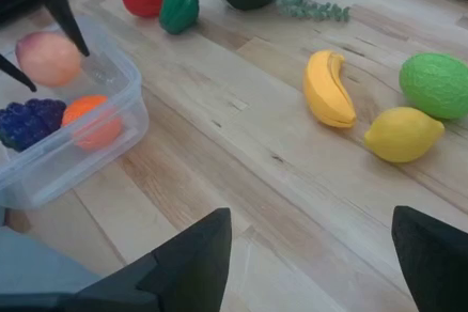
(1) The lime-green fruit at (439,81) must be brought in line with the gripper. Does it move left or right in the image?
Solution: left
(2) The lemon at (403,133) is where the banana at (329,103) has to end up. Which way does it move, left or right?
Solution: right
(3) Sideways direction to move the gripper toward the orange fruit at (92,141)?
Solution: left
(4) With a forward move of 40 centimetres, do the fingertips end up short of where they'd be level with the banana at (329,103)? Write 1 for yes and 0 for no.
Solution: 0
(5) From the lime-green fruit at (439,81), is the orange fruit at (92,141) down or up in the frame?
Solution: down
